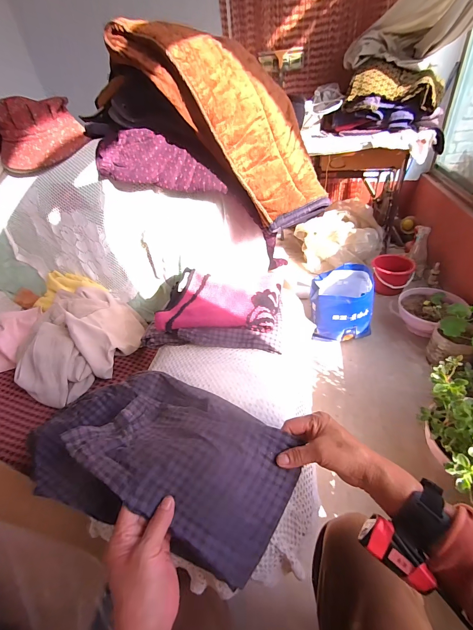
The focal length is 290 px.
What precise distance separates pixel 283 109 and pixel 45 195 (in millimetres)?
670

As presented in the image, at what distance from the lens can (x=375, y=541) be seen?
0.309m

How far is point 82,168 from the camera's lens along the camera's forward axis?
0.753m

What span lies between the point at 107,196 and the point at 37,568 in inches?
30.45

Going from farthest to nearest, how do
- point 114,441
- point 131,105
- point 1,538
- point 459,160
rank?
point 459,160 > point 131,105 > point 1,538 > point 114,441

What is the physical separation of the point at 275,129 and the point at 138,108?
1.271 feet

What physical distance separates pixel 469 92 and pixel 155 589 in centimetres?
299.9

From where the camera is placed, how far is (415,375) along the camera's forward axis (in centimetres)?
127.1

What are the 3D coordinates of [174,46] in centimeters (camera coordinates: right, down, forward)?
(-12.6, -54.8, 58.6)

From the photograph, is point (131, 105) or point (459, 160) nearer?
point (131, 105)

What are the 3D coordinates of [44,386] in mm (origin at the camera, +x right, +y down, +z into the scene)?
(-451, 168, 674)

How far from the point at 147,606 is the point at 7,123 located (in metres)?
1.012

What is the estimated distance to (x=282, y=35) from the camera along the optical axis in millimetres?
1946

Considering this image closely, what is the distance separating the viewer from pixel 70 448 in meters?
0.350

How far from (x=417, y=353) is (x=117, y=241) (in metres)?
1.336

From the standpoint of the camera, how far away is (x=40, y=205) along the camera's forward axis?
815 mm

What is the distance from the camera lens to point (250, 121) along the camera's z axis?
1.990ft

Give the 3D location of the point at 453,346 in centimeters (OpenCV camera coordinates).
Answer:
(86.3, 12.4, 114.3)

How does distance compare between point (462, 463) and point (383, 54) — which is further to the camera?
point (383, 54)

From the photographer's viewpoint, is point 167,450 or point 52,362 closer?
point 167,450

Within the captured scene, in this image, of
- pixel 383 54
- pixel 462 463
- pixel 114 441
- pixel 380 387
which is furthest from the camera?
pixel 383 54

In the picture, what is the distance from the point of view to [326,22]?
73.11 inches

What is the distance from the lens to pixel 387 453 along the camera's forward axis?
3.410ft
